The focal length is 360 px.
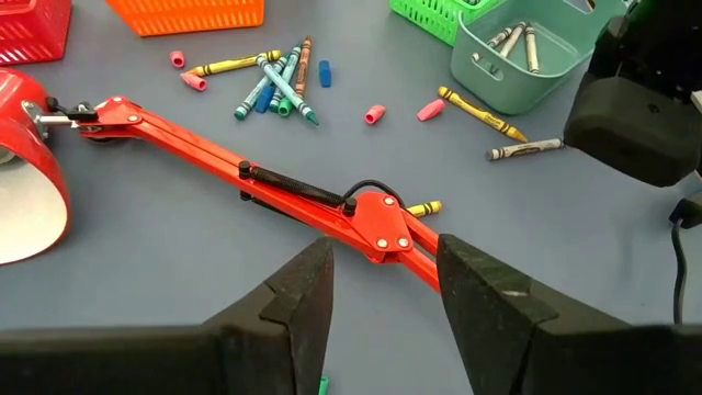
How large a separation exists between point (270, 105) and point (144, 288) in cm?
17.5

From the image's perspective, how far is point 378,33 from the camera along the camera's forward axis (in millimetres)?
376

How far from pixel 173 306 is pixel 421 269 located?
0.543 ft

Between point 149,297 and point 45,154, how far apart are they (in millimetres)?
111

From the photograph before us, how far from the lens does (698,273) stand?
0.266 metres

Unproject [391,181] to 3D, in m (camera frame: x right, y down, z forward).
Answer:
(0.034, -0.012, 0.291)

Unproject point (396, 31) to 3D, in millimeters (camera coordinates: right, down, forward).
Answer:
(51, -176, 380)

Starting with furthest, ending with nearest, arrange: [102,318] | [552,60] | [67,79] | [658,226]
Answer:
[552,60] → [67,79] → [658,226] → [102,318]

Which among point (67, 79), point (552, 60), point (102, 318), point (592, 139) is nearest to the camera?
point (592, 139)

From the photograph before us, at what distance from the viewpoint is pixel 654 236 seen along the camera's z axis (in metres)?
0.279

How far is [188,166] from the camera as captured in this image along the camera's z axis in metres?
0.288

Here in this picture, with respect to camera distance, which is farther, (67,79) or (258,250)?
(67,79)

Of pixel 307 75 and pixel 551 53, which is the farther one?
pixel 551 53

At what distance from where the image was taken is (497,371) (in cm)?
7.0

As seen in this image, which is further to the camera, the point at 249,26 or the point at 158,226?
the point at 249,26

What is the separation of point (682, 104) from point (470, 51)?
0.158m

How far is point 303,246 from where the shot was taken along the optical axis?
0.261 m

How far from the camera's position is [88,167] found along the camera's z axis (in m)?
0.283

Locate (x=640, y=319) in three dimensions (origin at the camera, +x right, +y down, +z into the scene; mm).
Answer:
(205, 87, 248)

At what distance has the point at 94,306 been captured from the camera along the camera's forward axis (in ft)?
0.769

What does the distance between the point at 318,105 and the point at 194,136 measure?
11.1 centimetres

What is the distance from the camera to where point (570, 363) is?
0.049 m

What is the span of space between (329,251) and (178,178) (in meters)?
0.230
